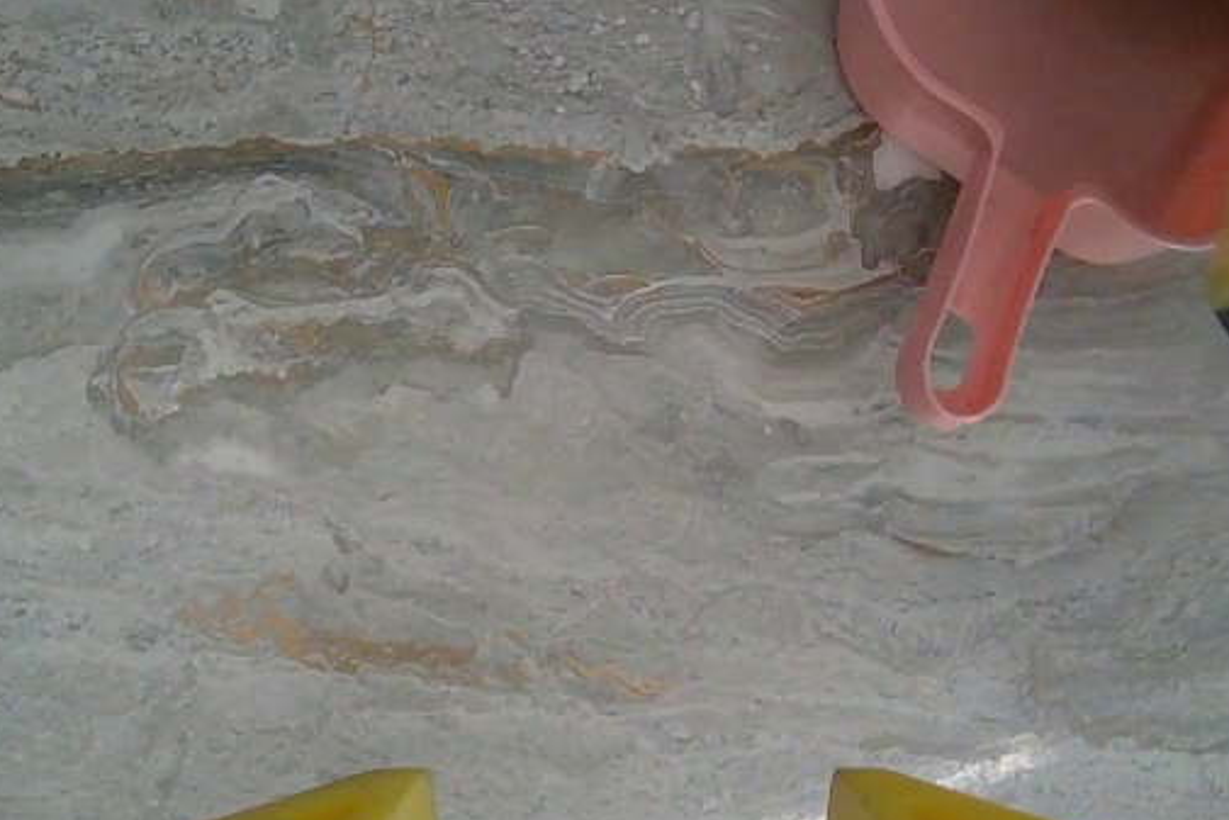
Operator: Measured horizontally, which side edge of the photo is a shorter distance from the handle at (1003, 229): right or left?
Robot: right
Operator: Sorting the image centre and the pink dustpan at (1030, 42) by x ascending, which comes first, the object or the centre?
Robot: the centre
